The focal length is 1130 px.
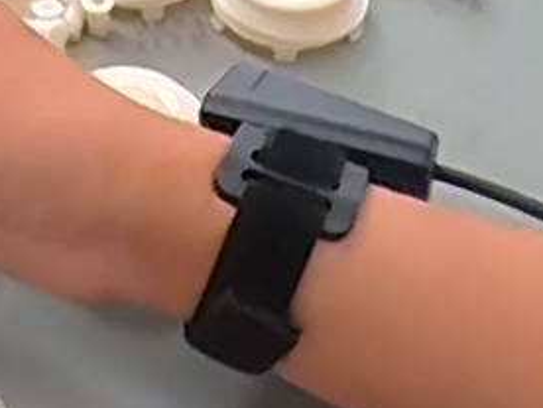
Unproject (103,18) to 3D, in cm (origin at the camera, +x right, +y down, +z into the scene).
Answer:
(-6.1, -6.8, 40.8)

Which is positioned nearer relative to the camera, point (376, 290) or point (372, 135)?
point (376, 290)

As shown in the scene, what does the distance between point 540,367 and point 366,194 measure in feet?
0.197

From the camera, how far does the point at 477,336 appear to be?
0.278 m

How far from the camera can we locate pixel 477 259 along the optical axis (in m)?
0.284

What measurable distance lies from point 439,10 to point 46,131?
0.207 m

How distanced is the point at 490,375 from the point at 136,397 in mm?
105

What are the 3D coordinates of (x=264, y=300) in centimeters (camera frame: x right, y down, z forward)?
(-0.2, 2.3, 27.6)

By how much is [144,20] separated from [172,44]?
0.63 inches

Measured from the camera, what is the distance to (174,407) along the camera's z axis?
12.79 inches

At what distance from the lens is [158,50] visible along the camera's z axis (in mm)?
406

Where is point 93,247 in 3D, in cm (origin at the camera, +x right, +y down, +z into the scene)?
(-4.5, 1.1, 28.5)

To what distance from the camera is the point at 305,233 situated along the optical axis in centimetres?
27.7

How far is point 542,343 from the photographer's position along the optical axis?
0.912 ft

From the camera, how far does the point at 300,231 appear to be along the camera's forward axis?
0.276 m

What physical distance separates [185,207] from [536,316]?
90mm

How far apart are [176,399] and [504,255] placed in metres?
0.104

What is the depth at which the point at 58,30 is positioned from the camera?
1.282 feet

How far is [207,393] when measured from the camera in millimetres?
327
